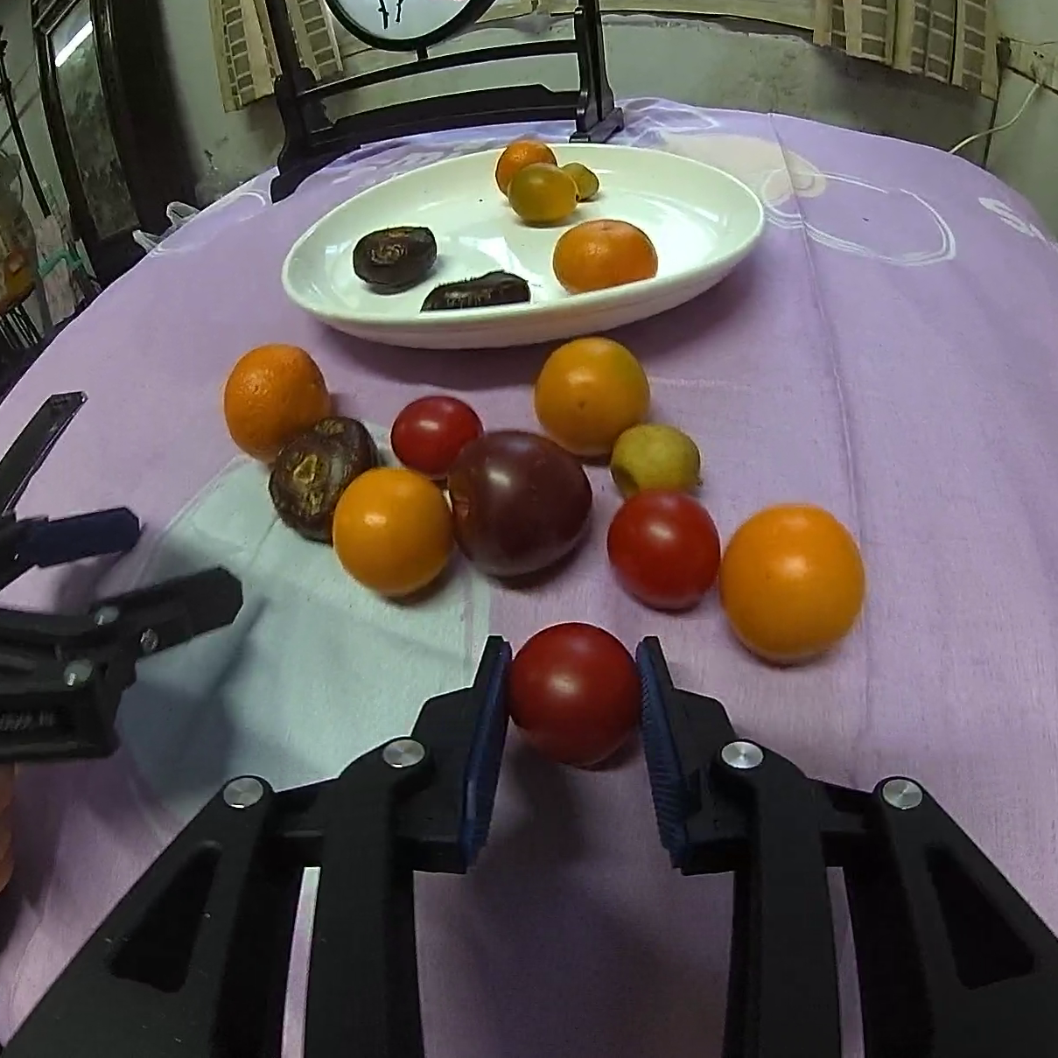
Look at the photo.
Query: How far does the camera sit from the red tomato at (574, 691) (mm)?
Result: About 104 millimetres.
Query: How wide is the dark purple tomato at (520, 503), for grasping purposes (mm)?
Result: About 37 millimetres.
Query: farther from camera: the white oval plate at (686, 210) or the dark purple tomato at (520, 503)?
Result: The white oval plate.
